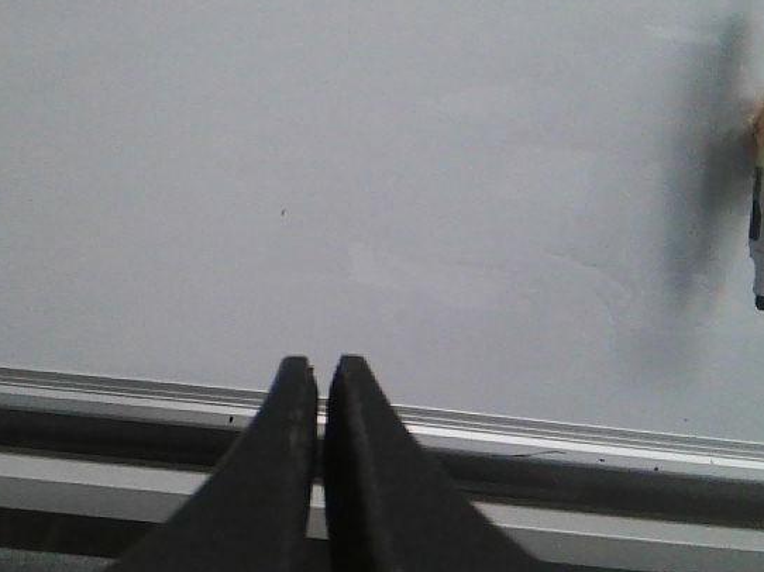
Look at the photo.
> remaining TCP advance to the whiteboard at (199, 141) (m)?
The whiteboard: 0.159 m.
> How far do I shift left or right to line up with the whiteboard (m)?
0.046 m to the left, roughly.
